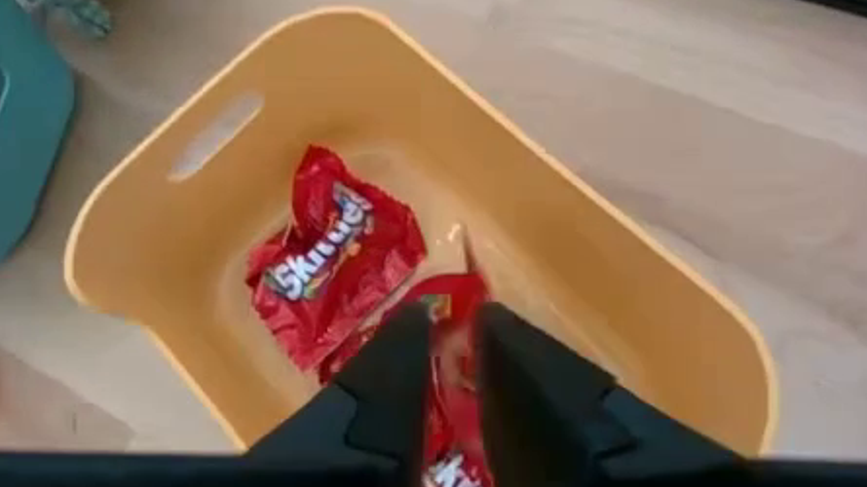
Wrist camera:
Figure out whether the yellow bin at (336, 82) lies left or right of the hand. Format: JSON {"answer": "left"}
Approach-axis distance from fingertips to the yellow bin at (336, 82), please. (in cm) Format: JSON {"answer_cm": 15.8}
